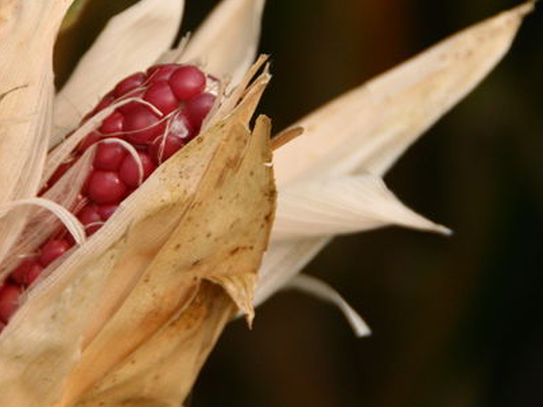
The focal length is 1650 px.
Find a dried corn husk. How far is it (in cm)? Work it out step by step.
Position in the image: (372, 147)
Edges: (256, 298), (528, 2)
Apparent size = sqrt((528 - 256)**2 + (298 - 2)**2) = 402 px
Actual size ~ 9.6 cm
Depth = focal length * actual size / apparent size = 1650 * 9.6 / 402 = 39.4 cm
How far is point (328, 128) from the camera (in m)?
0.39
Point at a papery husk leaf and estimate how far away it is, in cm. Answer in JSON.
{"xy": [10, 121], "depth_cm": 33.1}
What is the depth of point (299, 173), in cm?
38.8
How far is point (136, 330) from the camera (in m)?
0.33
